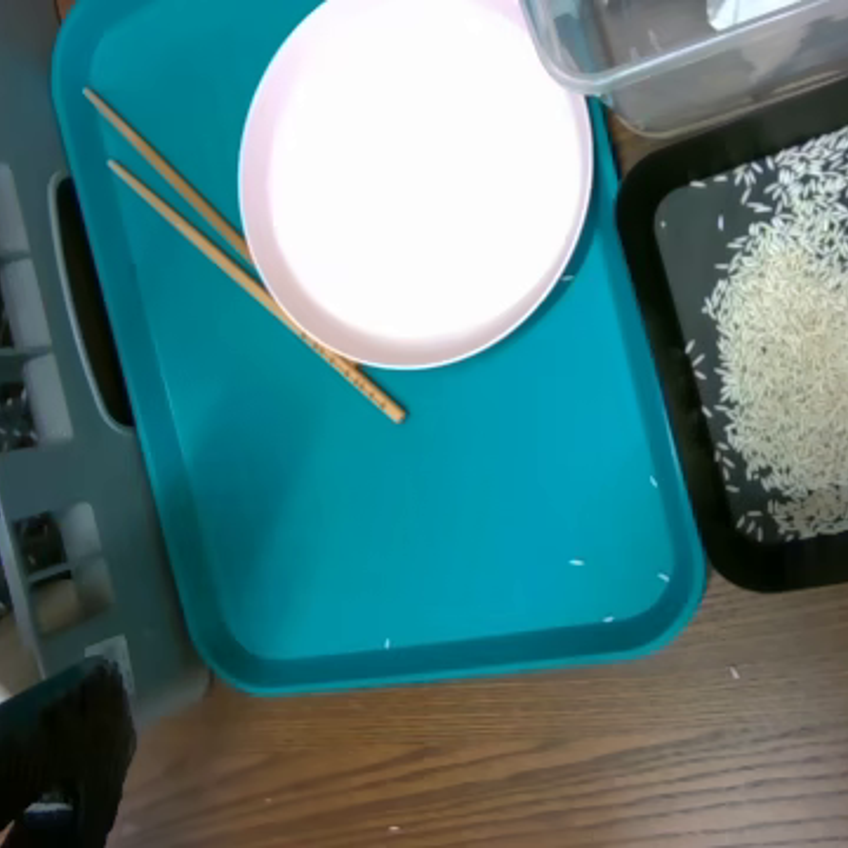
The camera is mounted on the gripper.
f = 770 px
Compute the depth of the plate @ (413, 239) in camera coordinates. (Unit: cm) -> 38.3
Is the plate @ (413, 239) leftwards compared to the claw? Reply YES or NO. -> YES.
